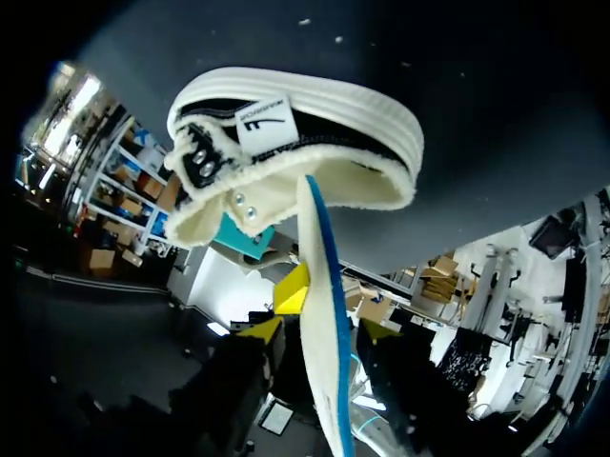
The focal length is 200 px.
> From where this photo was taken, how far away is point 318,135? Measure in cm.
9.8 centimeters
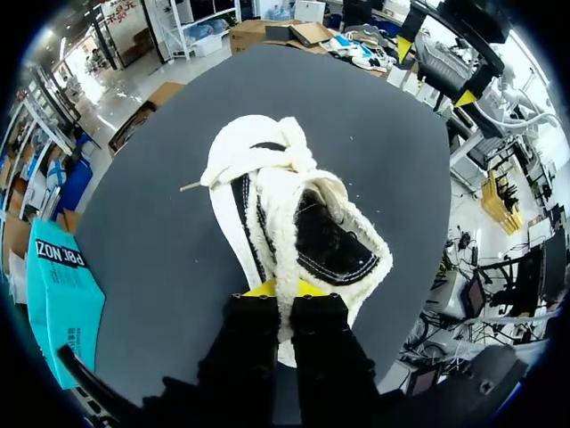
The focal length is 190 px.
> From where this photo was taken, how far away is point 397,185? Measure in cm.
27.8 centimeters
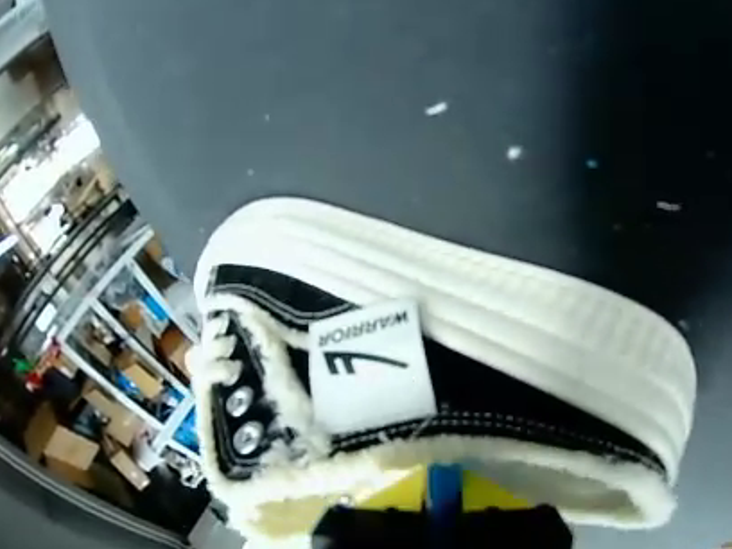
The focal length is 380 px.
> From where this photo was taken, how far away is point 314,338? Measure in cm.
11.3 centimeters
